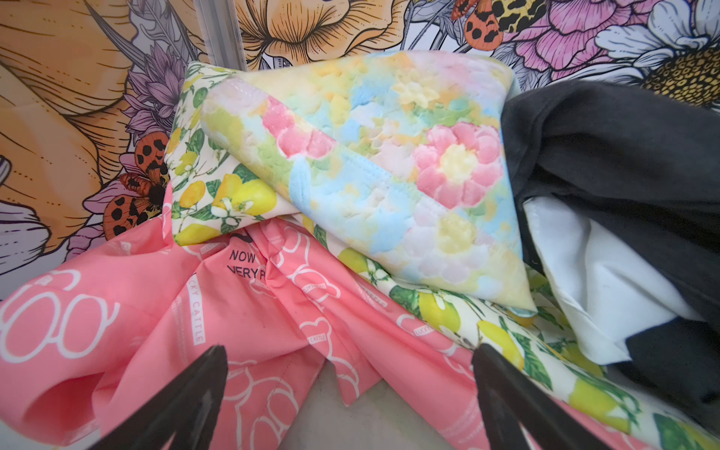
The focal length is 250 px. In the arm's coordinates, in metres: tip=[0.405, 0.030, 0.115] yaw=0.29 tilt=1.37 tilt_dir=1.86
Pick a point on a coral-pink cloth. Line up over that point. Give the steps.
Coral-pink cloth: at (98, 339)
Where the gripper would land: (345, 443)
Offset right in the image ≈ -0.115 m
Offset up in the image ≈ 0.018 m
Image right, in the arm's axes = (cos(yaw), sin(yaw)) = (cos(0.29), sin(0.29)) = (0.958, 0.286)
Image up, in the arm's axes = (-sin(yaw), cos(yaw)) = (-0.286, 0.958)
Move = offset right · image right + offset up · image up = -0.115 · (0.958, 0.286) + 0.018 · (-0.286, 0.958) = (-0.115, -0.016) m
Goal = tip + move = (0.405, 0.030) + (-0.115, -0.016) = (0.290, 0.014) m
Length of the move = √((-0.115)² + (-0.016)²) = 0.116 m
Lined up before the move (within 0.02 m)? 0.116 ≥ 0.02, so no
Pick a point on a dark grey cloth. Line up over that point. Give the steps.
Dark grey cloth: at (616, 149)
Where the gripper would land: (345, 443)
Offset right in the image ≈ 0.126 m
Offset up in the image ≈ 0.070 m
Image right, in the arm's axes = (cos(yaw), sin(yaw)) = (cos(0.29), sin(0.29)) = (0.958, 0.286)
Image up, in the arm's axes = (-sin(yaw), cos(yaw)) = (-0.286, 0.958)
Move = offset right · image right + offset up · image up = 0.126 · (0.958, 0.286) + 0.070 · (-0.286, 0.958) = (0.101, 0.103) m
Goal = tip + move = (0.405, 0.030) + (0.101, 0.103) = (0.506, 0.133) m
Length of the move = √(0.101² + 0.103²) = 0.144 m
Lined up before the move (within 0.02 m)? 0.144 ≥ 0.02, so no
